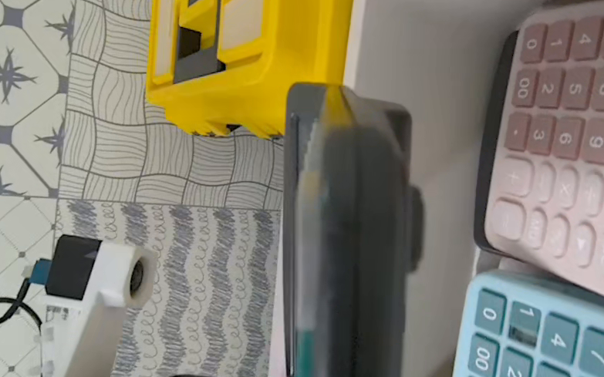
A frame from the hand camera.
Query: Which one is closer to the lens, the point at <271, 265> or the point at <74, 186>, in this image? Tell me briefly.
Result: Should be the point at <74, 186>.
Query: Which one is closer to the lens, the point at <168, 293> or the point at <177, 92>, in this image? Tell me briefly.
Result: Should be the point at <177, 92>.
Query: Which one is closer to the lens, the point at <453, 26> or the point at <569, 72>, in this image? Tell me briefly.
Result: Should be the point at <569, 72>.
